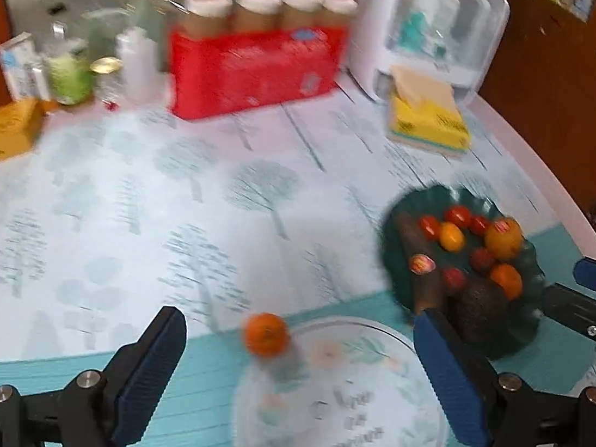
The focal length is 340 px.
If you number the objects in this photo along a horizontal line so that the small orange at column 265, row 331 gets a smaller number than the white appliance at column 386, row 24, do you start counting from the right or left?
Answer: left
If the image is cropped to the columns between its right edge and the small orange at column 265, row 331's center, is the white appliance at column 386, row 24's center inside the crop?
Answer: yes
